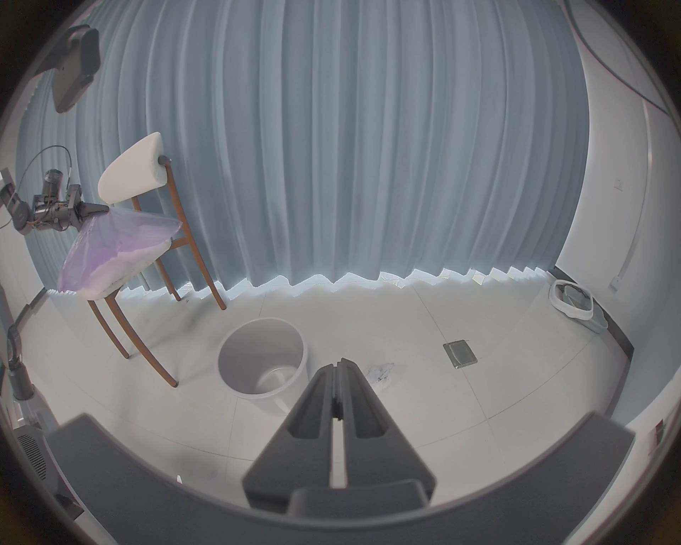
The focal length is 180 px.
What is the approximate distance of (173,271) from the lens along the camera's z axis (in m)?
0.812

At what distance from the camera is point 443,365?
0.569 meters

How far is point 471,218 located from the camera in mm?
819

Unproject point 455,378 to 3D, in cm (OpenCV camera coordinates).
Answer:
(40.2, 36.6, 52.1)

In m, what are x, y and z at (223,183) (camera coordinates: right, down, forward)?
(-0.513, -0.394, 0.680)

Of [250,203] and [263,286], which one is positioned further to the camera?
[263,286]

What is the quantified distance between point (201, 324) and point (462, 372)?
1.109 m

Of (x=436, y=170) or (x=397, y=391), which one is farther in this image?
(x=436, y=170)

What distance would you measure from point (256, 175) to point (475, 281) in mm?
1316

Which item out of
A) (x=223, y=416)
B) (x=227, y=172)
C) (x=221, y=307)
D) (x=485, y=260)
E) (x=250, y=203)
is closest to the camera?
(x=223, y=416)

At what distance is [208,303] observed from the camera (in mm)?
835

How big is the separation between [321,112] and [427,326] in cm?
96.7

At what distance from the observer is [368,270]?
0.937 metres

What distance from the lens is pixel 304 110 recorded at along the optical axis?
0.554m

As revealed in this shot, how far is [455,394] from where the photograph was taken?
1.561ft

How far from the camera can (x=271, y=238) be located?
854 millimetres

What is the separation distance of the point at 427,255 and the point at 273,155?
2.885ft

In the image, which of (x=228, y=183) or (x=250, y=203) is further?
(x=250, y=203)

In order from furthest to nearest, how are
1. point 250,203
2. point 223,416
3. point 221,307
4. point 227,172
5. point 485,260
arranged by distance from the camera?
point 485,260
point 221,307
point 250,203
point 227,172
point 223,416

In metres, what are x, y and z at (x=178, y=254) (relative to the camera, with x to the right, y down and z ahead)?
(-0.816, -0.095, 0.745)

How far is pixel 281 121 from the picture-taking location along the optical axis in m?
0.514

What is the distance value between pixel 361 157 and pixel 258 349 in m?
0.799

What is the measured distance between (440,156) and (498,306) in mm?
821
